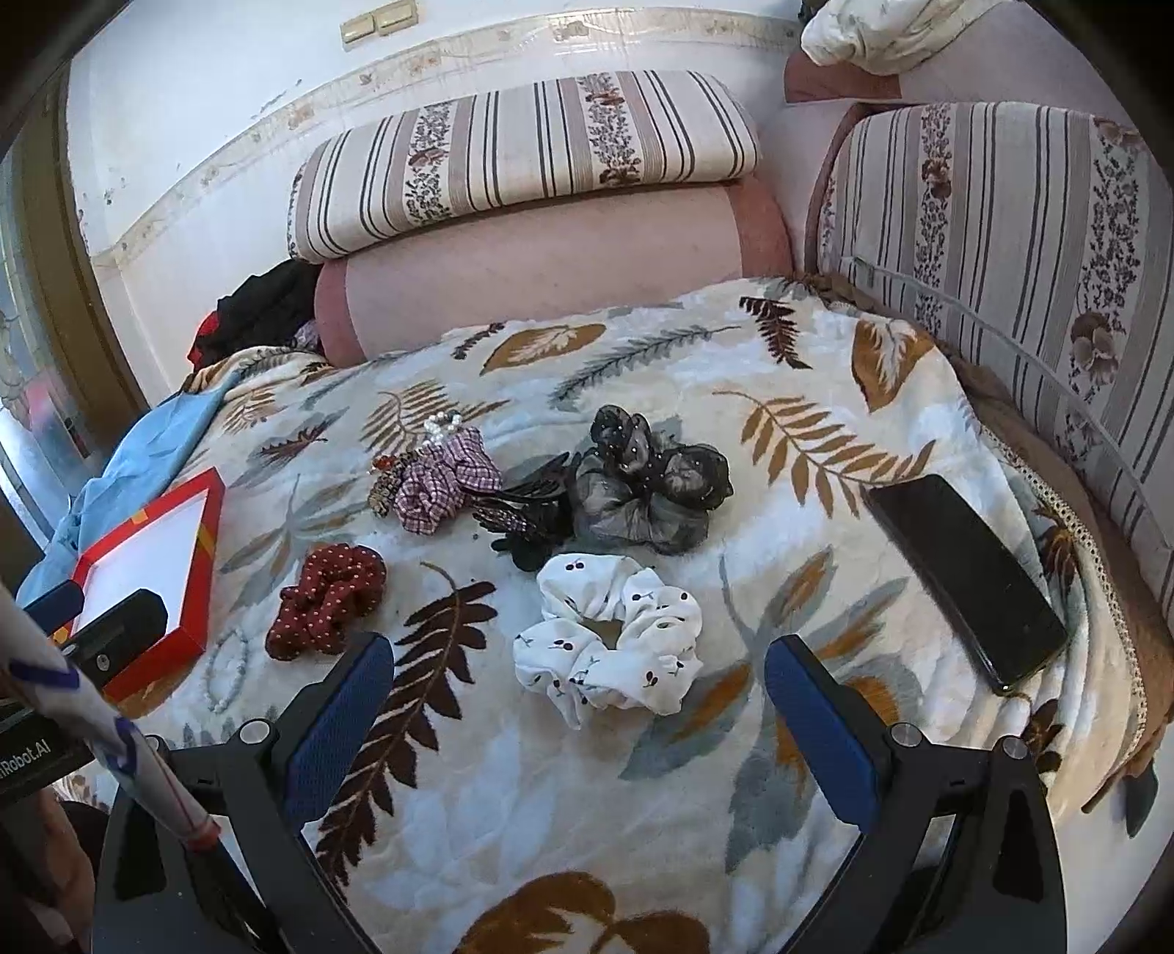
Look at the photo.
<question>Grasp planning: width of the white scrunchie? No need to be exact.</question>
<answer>8 centimetres</answer>
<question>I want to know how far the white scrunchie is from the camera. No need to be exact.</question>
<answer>16 centimetres</answer>
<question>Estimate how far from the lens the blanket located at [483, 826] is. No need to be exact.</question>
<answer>16 centimetres</answer>
